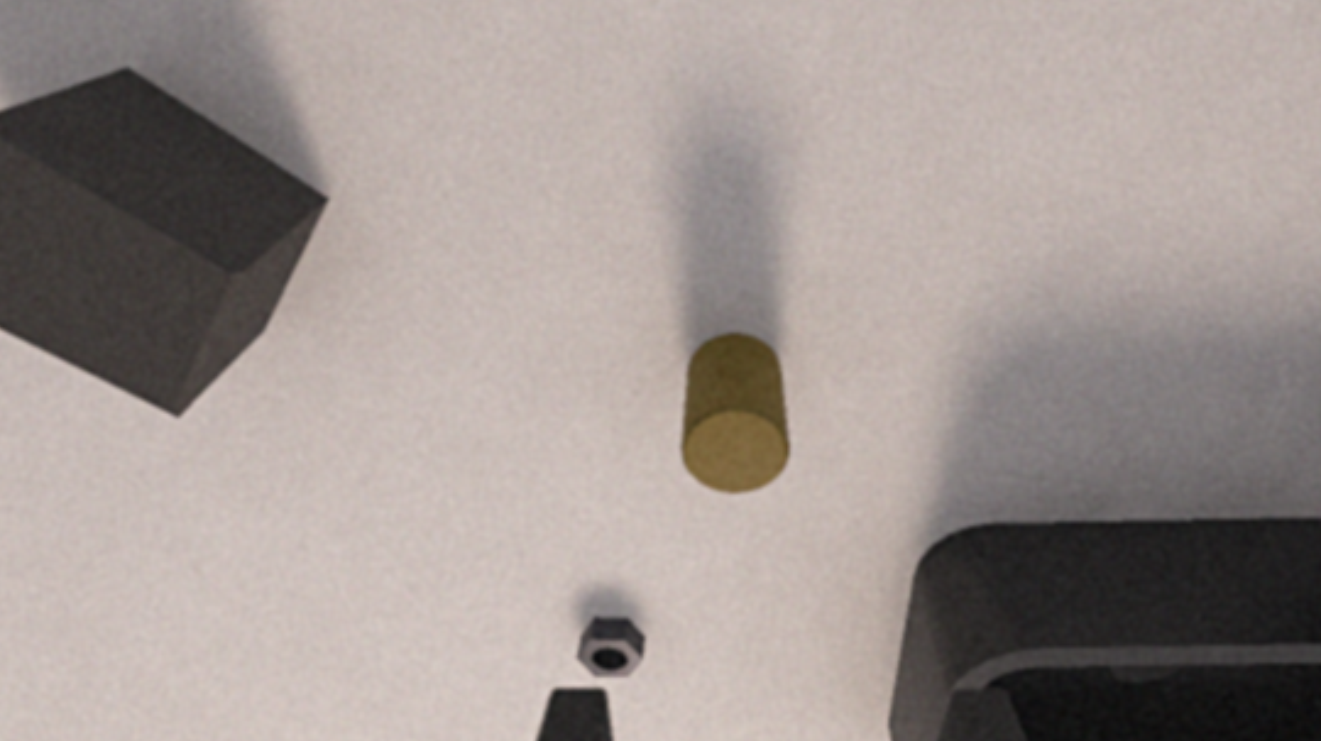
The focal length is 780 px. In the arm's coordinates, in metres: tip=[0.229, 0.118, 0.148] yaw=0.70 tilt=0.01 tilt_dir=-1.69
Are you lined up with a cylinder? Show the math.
Cylinder: at (735, 414)
Where the gripper would land: (762, 472)
Error right in the image ≈ -0.006 m
Error up in the image ≈ 0.016 m
Image right, in the arm's axes = (cos(yaw), sin(yaw)) = (cos(0.70), sin(0.70)) = (0.765, 0.644)
Image up, in the arm's axes = (-sin(yaw), cos(yaw)) = (-0.644, 0.765)
Move = error right × image right + error up × image up = -0.006 × (0.765, 0.644) + 0.016 × (-0.644, 0.765) = (-0.015, 0.008) m
Target = tip + move = (0.229, 0.118) + (-0.015, 0.008) = (0.214, 0.126) m
Distance to move = √((-0.015)² + 0.008²) = 0.017 m
Lined up (within 0.02 m)? 0.017 < 0.02, so yes
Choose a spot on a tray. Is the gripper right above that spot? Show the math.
Tray: at (1226, 727)
Where the gripper would land: (762, 472)
Error right in the image ≈ 0.181 m
Error up in the image ≈ -0.143 m
Image right, in the arm's axes = (cos(yaw), sin(yaw)) = (cos(0.70), sin(0.70)) = (0.765, 0.644)
Image up, in the arm's axes = (-sin(yaw), cos(yaw)) = (-0.644, 0.765)
Move = error right × image right + error up × image up = 0.181 × (0.765, 0.644) + (-0.143) × (-0.644, 0.765) = (0.231, 0.007) m
Target = tip + move = (0.229, 0.118) + (0.231, 0.007) = (0.460, 0.125) m
Distance to move = √(0.231² + 0.007²) = 0.231 m
Lined up (within 0.02 m)? 0.231 ≥ 0.02, so no
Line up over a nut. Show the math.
Nut: at (610, 637)
Where the gripper would land: (762, 472)
Error right in the image ≈ -0.046 m
Error up in the image ≈ -0.088 m
Image right, in the arm's axes = (cos(yaw), sin(yaw)) = (cos(0.70), sin(0.70)) = (0.765, 0.644)
Image up, in the arm's axes = (-sin(yaw), cos(yaw)) = (-0.644, 0.765)
Move = error right × image right + error up × image up = -0.046 × (0.765, 0.644) + (-0.088) × (-0.644, 0.765) = (0.021, -0.097) m
Target = tip + move = (0.229, 0.118) + (0.021, -0.097) = (0.250, 0.021) m
Distance to move = √(0.021² + (-0.097)²) = 0.099 m
Lined up before moving (within 0.02 m)? 0.099 ≥ 0.02, so no
